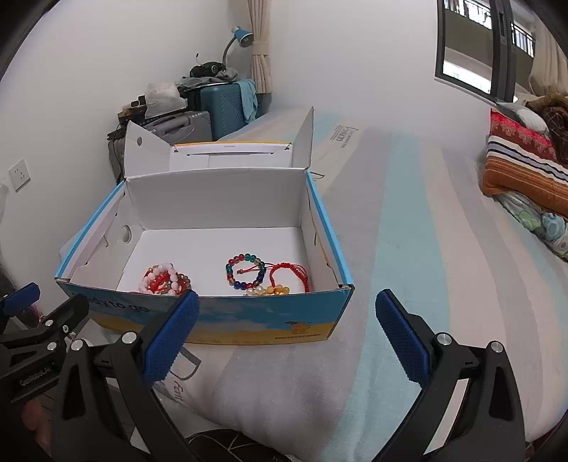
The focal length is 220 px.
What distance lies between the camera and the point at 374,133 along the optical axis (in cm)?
99.0

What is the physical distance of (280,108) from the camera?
4.030ft

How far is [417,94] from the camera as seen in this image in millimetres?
870

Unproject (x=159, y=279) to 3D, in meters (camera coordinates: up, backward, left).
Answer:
(-0.072, -0.284, 0.197)

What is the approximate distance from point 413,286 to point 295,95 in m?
1.257

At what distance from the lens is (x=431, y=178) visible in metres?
0.692

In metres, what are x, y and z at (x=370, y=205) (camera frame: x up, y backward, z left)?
(0.064, -0.507, -0.198)

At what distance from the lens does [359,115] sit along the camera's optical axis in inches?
42.63

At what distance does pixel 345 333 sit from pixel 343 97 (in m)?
1.225

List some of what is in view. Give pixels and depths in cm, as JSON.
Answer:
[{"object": "pale striped mattress", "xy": [408, 249], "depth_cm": 38.5}, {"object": "open cardboard box", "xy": [220, 320], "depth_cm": 18.9}]

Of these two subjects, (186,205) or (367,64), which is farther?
(367,64)

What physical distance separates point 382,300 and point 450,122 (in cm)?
131.9

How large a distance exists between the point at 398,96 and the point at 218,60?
1.097 meters

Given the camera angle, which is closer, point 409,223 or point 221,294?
point 221,294

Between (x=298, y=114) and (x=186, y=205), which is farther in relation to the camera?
(x=298, y=114)

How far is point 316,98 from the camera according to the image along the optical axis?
111.9 centimetres

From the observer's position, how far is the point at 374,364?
8.73 inches

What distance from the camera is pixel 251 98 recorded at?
1064 millimetres
